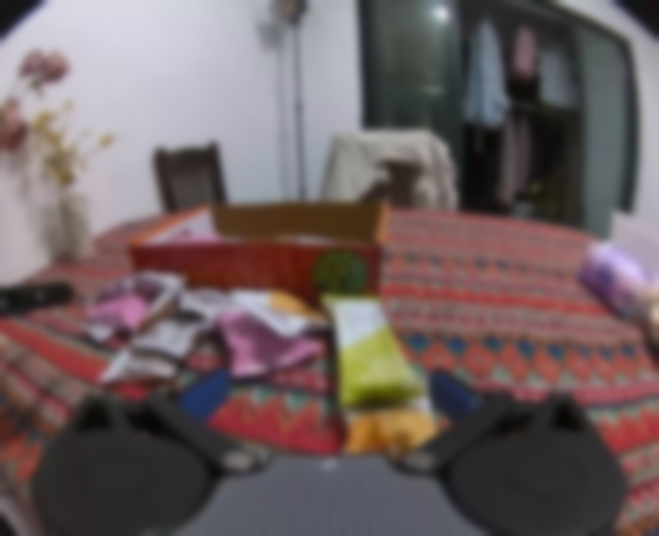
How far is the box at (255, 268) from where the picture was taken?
0.32 m
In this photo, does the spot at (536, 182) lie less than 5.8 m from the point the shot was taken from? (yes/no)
Yes
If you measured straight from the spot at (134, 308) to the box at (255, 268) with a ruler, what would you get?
0.14 m
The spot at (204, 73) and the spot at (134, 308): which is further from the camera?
The spot at (204, 73)
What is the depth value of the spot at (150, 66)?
0.72 m
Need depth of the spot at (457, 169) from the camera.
1.82 m
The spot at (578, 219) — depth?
1.80 m
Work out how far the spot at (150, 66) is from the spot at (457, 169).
1.87 m
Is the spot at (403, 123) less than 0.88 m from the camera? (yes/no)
No
